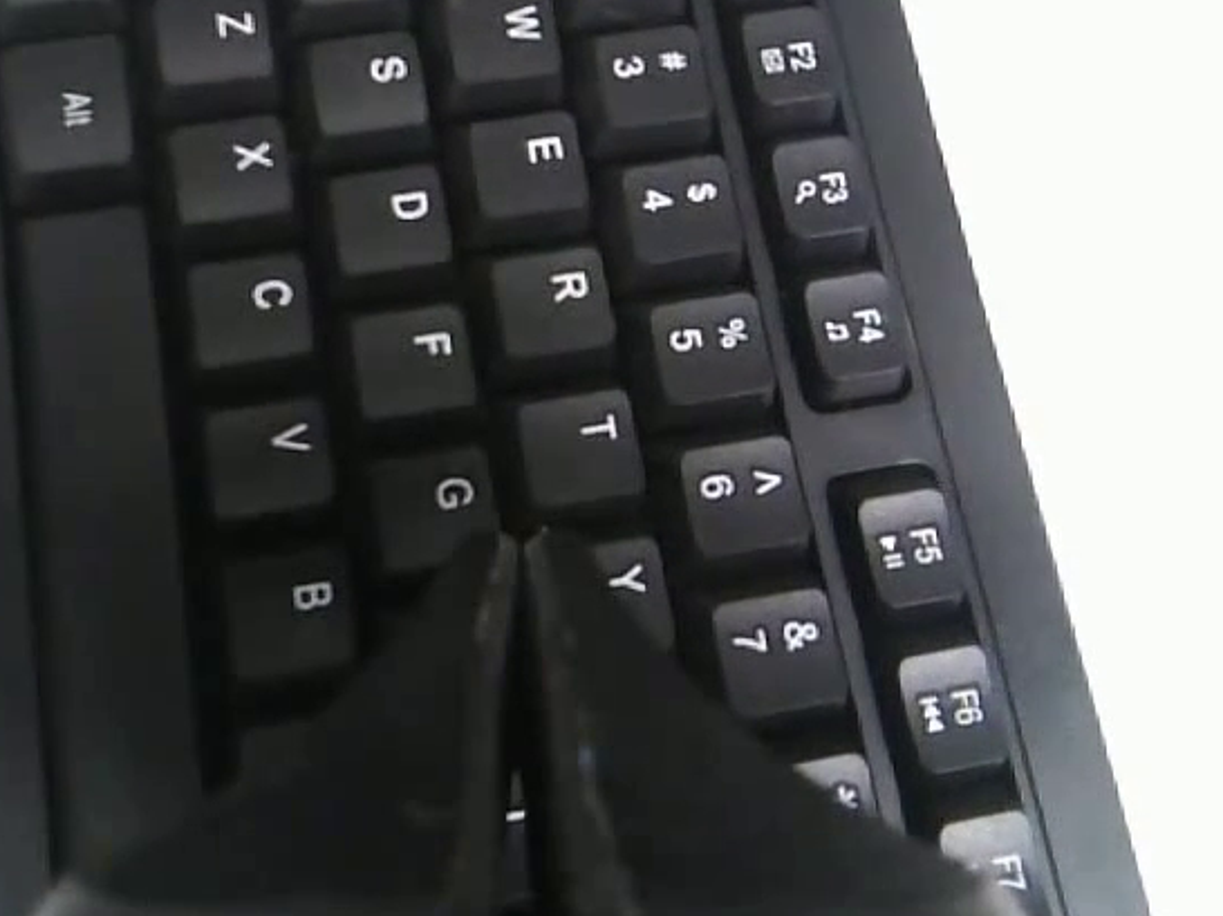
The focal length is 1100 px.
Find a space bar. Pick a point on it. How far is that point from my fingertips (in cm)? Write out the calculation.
Where the fingertips would meet: at (519, 670), depth ≈ 12.0 cm
Space bar: at (126, 776), depth ≈ 12.7 cm
Forward = object depth - fingertip depth = 12.7 - 12.0 = 0.7 cm
Right of the fingertips ≈ -4.5 cm
Down from the fingertips ≈ 1.4 cm
Total distance = sqrt(forward^2 + right^2 + down^2) = sqrt(0.7^2 + (-4.5)^2 + 1.4^2) = 4.8 cm
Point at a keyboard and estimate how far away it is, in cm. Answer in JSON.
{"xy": [343, 220], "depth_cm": 14.2}
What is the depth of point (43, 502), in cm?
13.4
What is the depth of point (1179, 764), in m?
0.155
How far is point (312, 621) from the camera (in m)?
0.131
